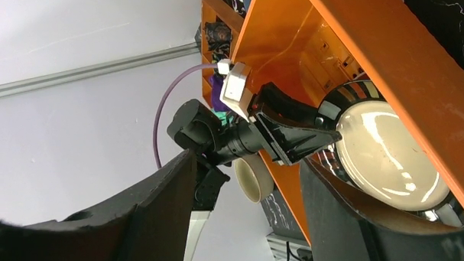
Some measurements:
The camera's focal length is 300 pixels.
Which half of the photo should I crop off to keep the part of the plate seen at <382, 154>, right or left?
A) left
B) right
A)
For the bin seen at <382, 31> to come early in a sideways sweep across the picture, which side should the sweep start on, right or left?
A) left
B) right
B)
